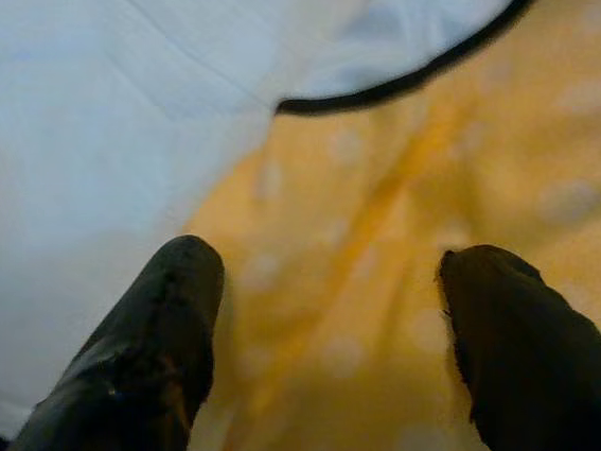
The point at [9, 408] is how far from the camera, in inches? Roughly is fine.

It's 6 inches away.

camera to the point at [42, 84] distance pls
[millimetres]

It's 143 millimetres away.

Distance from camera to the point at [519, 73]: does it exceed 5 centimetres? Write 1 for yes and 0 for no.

1

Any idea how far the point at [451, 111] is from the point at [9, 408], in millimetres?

Straight line: 164 millimetres.

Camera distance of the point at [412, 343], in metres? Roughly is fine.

0.10 metres.

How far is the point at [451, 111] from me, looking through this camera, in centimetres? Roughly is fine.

Estimated at 11 centimetres.

